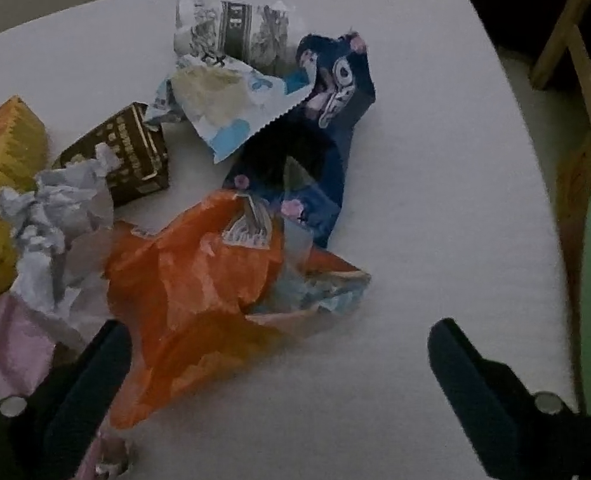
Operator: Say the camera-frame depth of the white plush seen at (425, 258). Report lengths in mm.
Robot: I'd need a view that shows the white plush, and this one doesn't.
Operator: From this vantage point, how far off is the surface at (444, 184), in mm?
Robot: Roughly 210 mm.
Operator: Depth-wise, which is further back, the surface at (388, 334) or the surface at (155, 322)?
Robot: I'd go with the surface at (388, 334).
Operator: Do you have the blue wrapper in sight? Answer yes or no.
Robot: Yes
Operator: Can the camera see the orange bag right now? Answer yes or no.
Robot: Yes
